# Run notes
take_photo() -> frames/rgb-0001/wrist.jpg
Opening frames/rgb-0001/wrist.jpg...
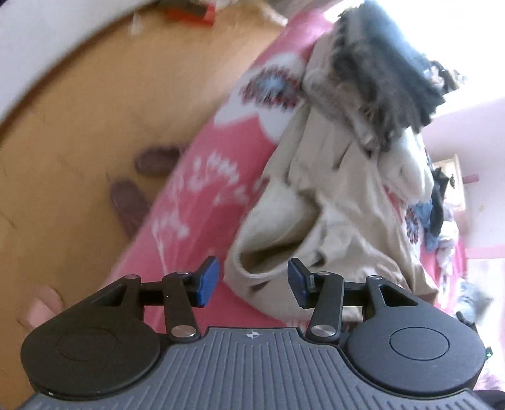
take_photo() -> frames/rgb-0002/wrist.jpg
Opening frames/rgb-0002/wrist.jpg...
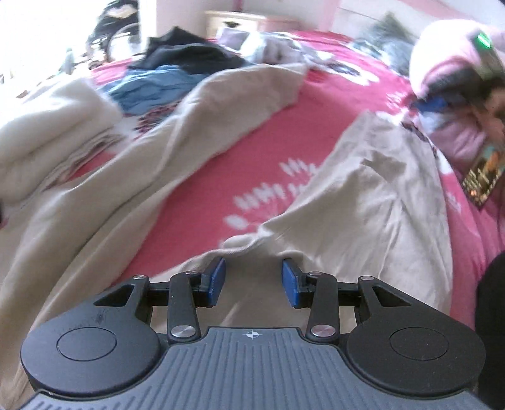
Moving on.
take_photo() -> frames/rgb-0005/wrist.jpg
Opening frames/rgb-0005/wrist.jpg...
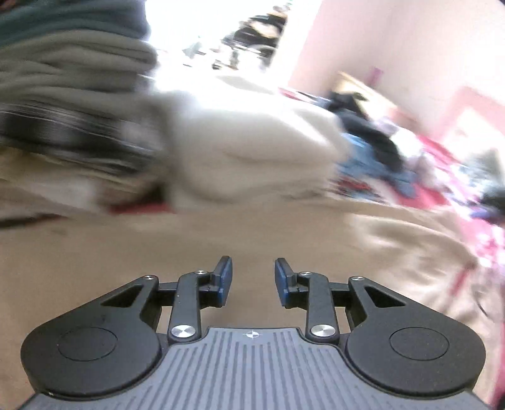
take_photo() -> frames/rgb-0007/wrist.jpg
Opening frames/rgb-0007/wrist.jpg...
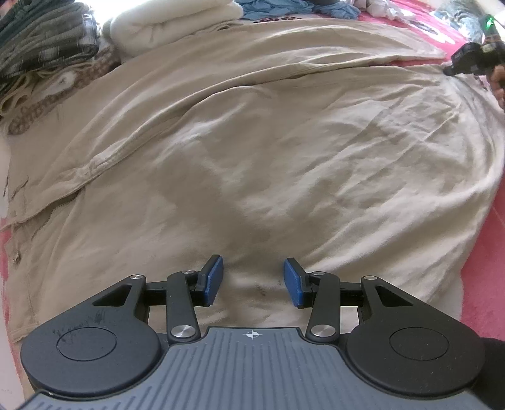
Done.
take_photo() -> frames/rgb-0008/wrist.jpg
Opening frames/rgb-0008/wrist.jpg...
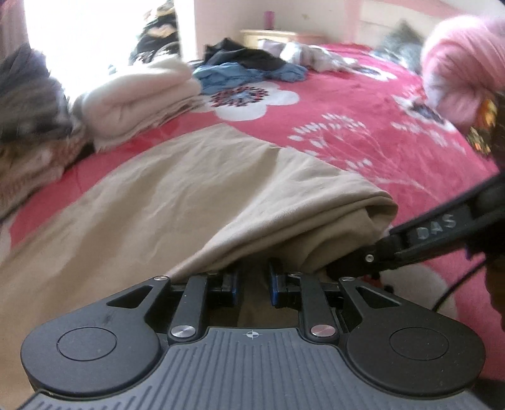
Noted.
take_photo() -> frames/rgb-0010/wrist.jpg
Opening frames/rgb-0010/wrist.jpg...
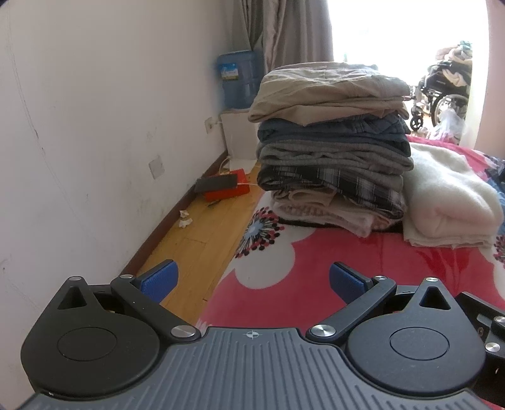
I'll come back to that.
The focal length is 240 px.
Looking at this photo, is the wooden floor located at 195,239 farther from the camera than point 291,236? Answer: yep
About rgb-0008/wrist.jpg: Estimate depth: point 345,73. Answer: 25.4 inches
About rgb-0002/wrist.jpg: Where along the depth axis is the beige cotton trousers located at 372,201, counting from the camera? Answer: 9.2 inches
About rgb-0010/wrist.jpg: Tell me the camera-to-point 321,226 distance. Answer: 16.2 inches
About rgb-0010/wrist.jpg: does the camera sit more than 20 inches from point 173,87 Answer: yep
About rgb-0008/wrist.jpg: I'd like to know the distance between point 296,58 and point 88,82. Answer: 91.7 inches
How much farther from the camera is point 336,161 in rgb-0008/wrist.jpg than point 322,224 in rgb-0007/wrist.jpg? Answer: 4.7 inches
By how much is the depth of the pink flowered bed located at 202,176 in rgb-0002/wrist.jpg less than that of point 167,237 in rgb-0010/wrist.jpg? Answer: 34.4 inches
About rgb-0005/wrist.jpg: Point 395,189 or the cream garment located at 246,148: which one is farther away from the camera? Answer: point 395,189
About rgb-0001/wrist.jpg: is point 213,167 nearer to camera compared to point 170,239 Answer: nope
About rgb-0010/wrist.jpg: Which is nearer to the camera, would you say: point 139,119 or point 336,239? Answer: point 336,239
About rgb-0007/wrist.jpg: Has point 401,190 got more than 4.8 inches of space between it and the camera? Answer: yep
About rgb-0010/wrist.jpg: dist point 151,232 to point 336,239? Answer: 36.5 inches
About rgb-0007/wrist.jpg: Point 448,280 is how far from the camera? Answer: 5.0 inches
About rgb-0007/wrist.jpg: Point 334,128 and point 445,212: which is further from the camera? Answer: point 334,128
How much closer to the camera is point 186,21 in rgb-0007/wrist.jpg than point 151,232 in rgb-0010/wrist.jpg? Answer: 30.7 inches
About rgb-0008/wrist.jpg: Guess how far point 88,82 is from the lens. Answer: 69.4 inches
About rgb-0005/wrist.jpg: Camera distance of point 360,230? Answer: 11.2 inches
